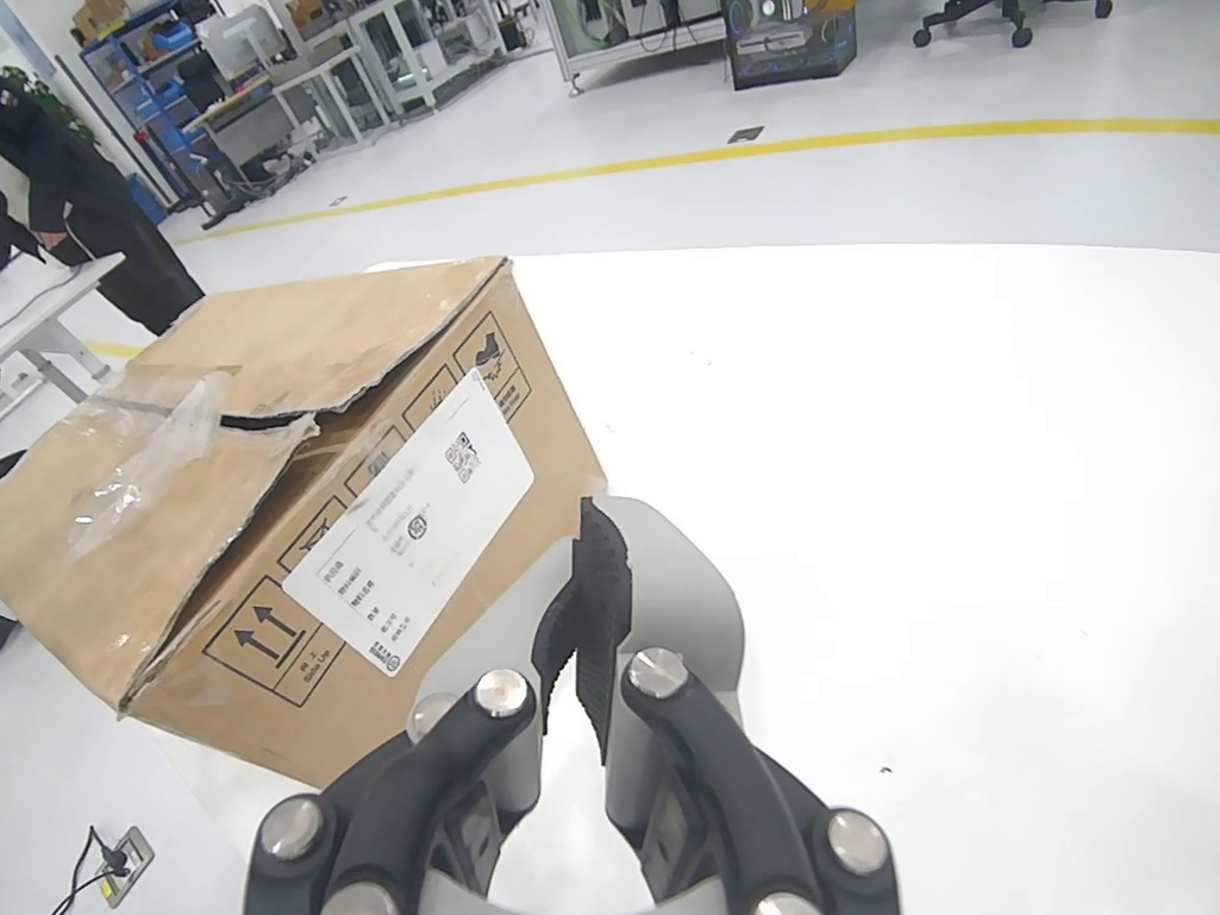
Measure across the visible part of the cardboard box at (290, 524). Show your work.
Physical size ≈ 22.1 cm
Opposite edges: (93, 691), (531, 320)
Size in pixels = √((531 − 93)² + (691 − 320)²) = 574 px
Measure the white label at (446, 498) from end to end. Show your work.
Physical size ≈ 12.0 cm
Opposite edges: (336, 632), (507, 426)
Size in pixels = √((507 − 336)² + (632 − 426)²) = 268 px
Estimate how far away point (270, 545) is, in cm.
19.4
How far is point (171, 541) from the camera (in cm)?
20.3
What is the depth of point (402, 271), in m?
0.286
